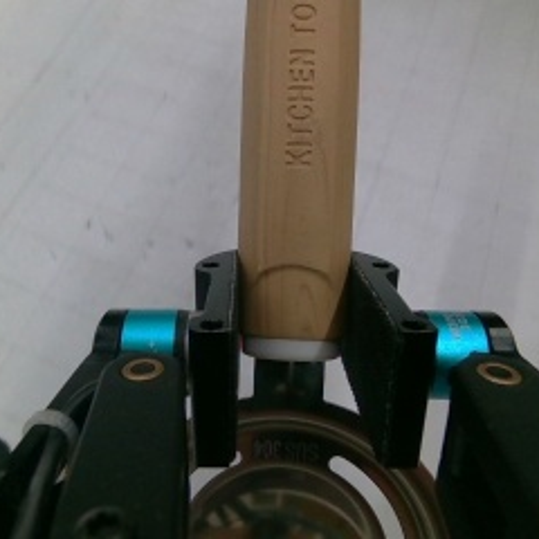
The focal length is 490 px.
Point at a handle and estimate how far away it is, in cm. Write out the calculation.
Position in the image: (297, 169)
Edges: (241, 178), (354, 181)
Size in the image = sqrt((354 - 241)**2 + (181 - 178)**2) = 113 px
Actual size ~ 1.9 cm
Depth = focal length * actual size / size in the image = 490 * 1.9 / 113 = 8.2 cm
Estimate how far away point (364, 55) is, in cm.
22.2
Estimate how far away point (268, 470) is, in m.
0.08
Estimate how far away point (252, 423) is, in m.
0.08
